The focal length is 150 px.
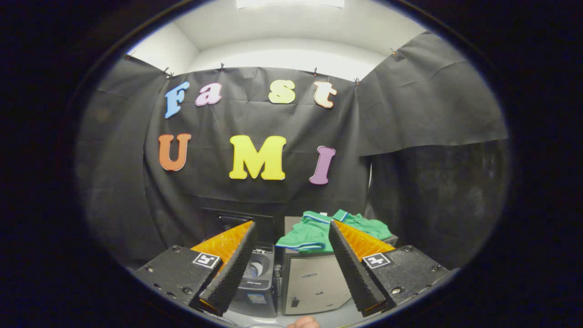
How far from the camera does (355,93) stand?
3.593ft

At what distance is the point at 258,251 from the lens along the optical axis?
62.2 cm

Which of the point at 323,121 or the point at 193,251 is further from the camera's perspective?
the point at 323,121

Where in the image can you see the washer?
(257, 278)

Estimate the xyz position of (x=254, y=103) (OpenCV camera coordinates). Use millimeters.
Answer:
(-290, -509, 925)

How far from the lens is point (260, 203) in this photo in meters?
0.924

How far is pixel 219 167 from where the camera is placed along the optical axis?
880mm

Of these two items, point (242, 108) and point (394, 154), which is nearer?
point (394, 154)

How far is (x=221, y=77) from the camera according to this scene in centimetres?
86.8

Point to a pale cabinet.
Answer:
[314, 282]

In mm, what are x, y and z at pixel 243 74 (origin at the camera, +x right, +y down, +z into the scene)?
(-420, -848, 905)

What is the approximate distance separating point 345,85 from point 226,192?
55.15 inches

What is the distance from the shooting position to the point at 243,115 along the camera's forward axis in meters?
0.907

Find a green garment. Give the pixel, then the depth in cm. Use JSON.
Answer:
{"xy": [314, 232], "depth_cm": 45.5}

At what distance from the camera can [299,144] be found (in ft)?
3.203

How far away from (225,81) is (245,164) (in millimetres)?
798

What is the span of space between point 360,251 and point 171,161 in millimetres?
1226

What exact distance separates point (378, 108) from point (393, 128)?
23.6 cm

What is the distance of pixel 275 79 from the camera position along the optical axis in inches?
37.70

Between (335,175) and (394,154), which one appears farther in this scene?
(335,175)
